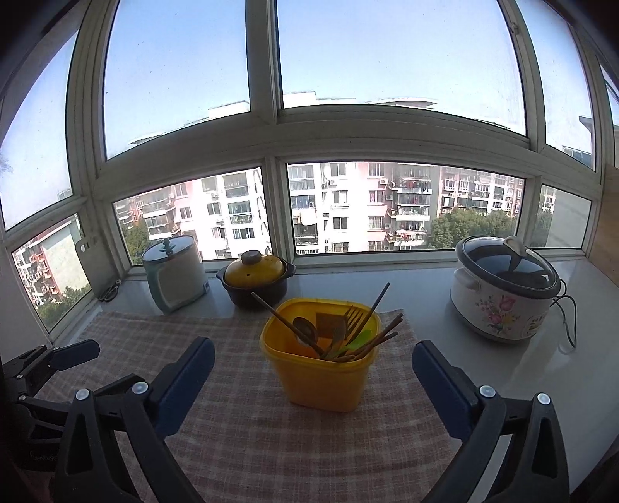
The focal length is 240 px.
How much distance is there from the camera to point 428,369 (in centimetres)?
9.2

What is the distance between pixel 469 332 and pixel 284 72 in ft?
2.586

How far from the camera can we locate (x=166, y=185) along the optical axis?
2.027ft

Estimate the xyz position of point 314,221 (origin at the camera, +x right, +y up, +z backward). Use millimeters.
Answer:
(8, 141, -688)

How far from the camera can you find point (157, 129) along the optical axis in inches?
20.07

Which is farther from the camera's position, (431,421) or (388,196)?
(388,196)

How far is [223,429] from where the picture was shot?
0.290 meters

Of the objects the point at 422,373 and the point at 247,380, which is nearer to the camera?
the point at 422,373

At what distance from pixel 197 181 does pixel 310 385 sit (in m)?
0.645

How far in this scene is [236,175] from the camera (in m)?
0.621

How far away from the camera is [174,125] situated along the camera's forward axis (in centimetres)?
51.0

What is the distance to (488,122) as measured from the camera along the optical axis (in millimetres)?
492

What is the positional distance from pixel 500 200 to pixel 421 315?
0.547 m

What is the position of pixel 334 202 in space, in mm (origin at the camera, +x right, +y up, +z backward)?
(64, 191, -656)

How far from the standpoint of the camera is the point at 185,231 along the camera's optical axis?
2.339 feet

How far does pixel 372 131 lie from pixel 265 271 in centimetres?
42.3

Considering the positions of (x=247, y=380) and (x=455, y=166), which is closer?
(x=247, y=380)
